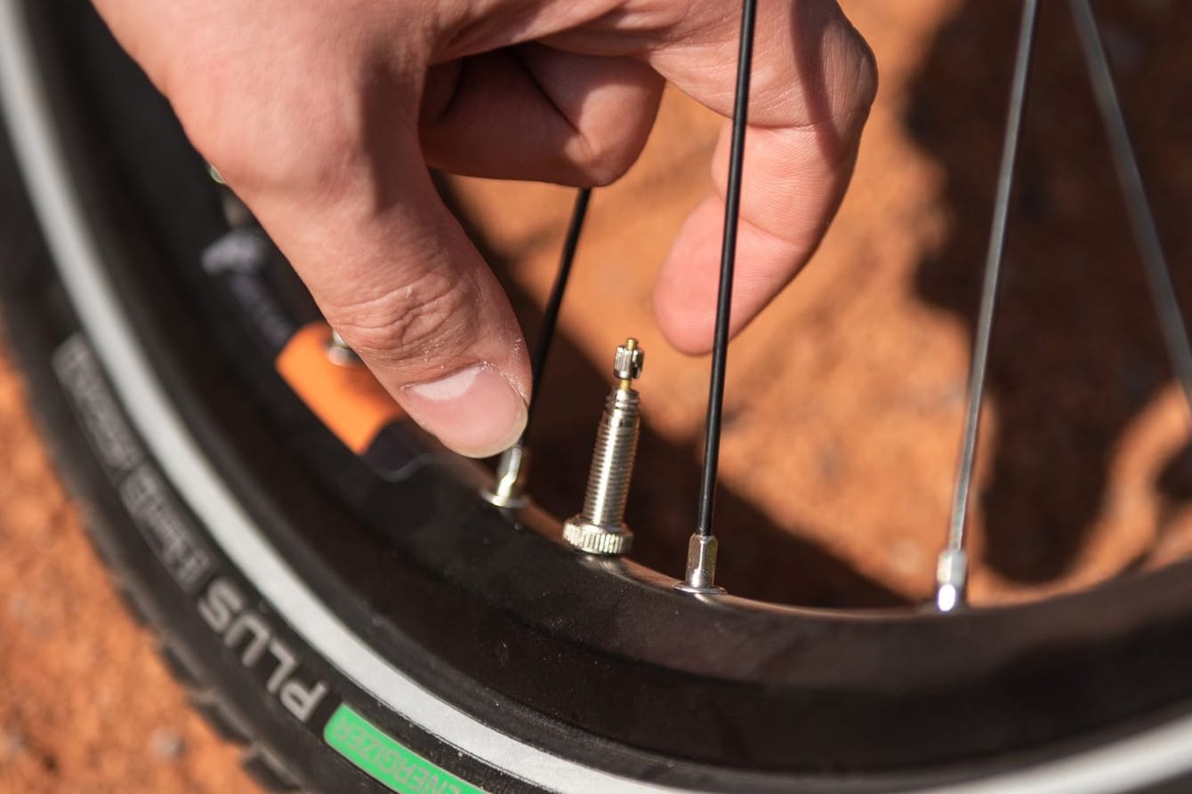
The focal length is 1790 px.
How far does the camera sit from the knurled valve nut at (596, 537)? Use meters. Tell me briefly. Depth: 0.278 meters.
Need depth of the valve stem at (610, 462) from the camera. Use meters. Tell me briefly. Around 0.278 meters.
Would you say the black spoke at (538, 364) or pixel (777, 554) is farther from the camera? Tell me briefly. Probably pixel (777, 554).
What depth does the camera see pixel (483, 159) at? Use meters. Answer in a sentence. The depth is 0.302 meters.
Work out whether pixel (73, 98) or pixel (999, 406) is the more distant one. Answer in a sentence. That's pixel (999, 406).
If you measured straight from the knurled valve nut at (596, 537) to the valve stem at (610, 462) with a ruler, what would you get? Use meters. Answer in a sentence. The distance is about 0.012 meters.
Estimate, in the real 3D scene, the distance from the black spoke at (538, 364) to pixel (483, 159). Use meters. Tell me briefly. Straight line: 0.037 meters.
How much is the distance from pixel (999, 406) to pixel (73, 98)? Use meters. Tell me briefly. Around 0.222 meters, point to point.
